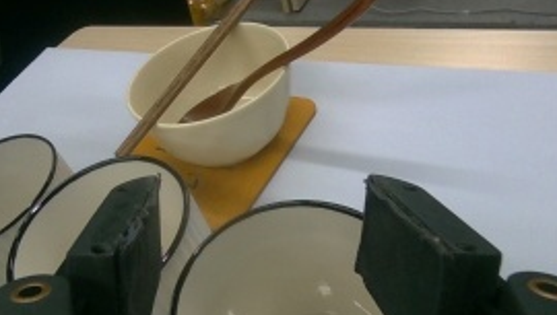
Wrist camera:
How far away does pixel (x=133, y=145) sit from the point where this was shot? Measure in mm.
That's 266 millimetres.

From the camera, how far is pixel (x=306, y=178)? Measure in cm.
It's roughly 31.7 centimetres from the lens.

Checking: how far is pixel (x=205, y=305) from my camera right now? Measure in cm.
Pixel (x=205, y=305) sits about 17.8 centimetres away.

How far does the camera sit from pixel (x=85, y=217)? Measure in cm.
It's about 22.2 centimetres away.

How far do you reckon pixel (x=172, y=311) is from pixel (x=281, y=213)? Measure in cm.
5.7 centimetres

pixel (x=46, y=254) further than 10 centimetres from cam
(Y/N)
Y

